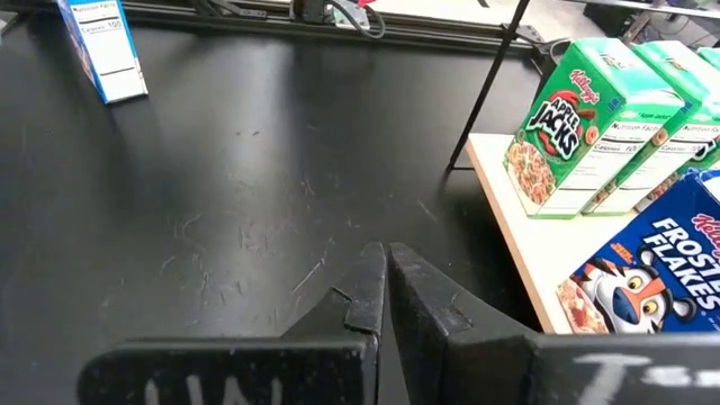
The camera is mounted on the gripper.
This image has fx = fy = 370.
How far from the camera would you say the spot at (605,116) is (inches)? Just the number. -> 9.1
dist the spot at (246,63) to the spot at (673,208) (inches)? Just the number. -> 18.0
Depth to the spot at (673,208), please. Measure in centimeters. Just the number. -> 18.6
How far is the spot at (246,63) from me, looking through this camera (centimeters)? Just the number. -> 47.2
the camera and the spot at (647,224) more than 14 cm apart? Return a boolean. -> true
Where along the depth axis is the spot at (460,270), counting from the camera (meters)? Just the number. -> 0.319
